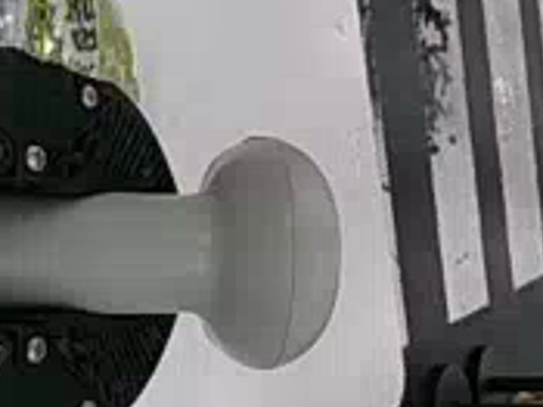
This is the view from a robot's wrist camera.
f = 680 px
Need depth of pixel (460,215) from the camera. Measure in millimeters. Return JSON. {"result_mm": 2547}
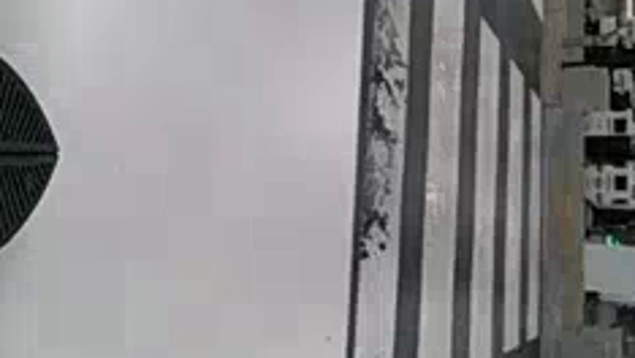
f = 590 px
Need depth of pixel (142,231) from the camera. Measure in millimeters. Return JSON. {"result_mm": 283}
